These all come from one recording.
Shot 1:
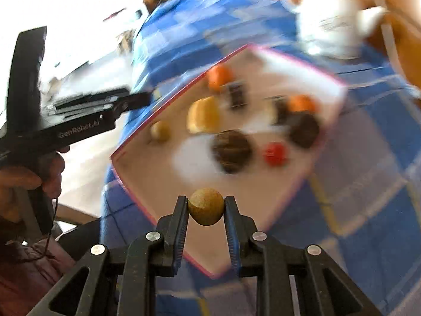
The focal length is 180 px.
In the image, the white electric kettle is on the right.
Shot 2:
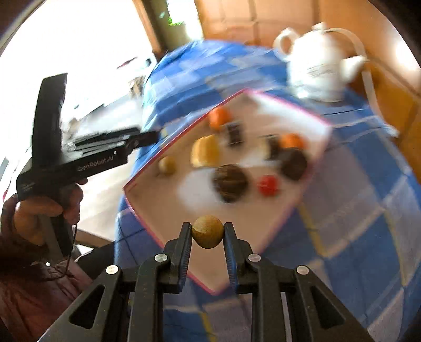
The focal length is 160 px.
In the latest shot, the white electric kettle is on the right.
